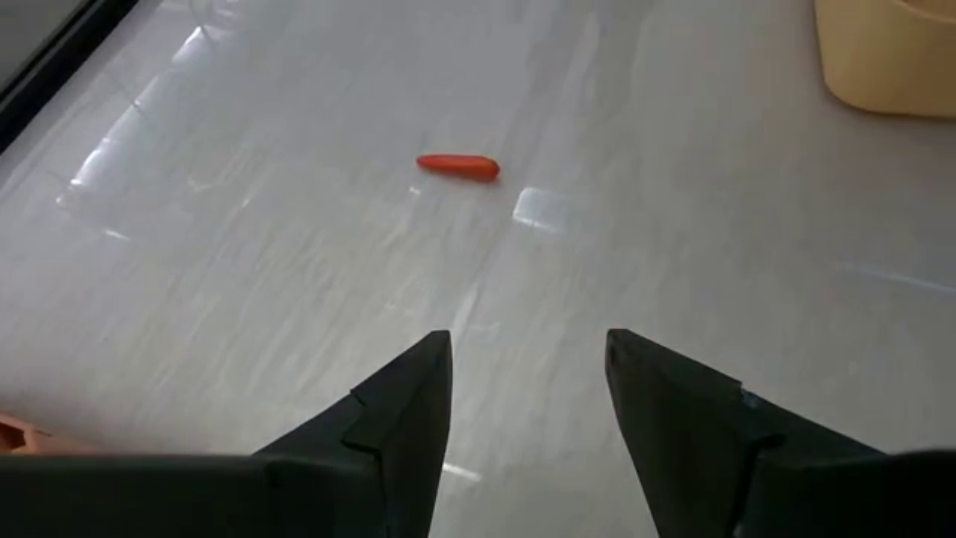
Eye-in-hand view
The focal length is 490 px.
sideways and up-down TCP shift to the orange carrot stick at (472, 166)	1.7 centimetres to the left / 1.3 centimetres up
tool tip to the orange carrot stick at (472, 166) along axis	22.2 centimetres
